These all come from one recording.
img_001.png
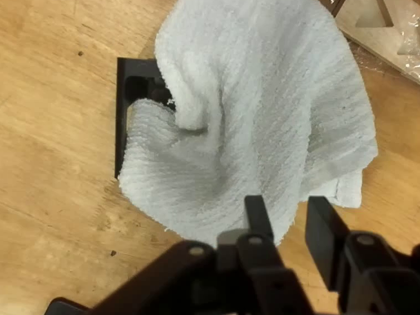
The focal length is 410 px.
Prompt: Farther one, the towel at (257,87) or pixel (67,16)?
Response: pixel (67,16)

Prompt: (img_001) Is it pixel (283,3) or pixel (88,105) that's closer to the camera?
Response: pixel (283,3)

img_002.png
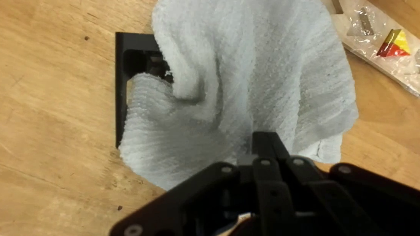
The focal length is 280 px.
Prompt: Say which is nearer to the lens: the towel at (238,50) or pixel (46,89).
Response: the towel at (238,50)

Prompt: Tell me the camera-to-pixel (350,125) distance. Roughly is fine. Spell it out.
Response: seven inches

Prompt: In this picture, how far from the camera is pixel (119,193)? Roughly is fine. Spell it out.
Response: thirteen inches

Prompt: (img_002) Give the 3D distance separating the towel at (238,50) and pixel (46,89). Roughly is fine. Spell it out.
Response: nine inches

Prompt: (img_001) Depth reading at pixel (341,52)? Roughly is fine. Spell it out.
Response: nine inches

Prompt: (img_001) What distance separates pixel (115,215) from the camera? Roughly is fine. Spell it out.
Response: sixteen inches

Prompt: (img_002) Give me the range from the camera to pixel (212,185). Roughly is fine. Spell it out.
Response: four inches

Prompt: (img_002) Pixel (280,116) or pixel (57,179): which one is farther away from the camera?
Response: pixel (57,179)

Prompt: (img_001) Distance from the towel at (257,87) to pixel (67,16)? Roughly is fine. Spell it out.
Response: eight inches

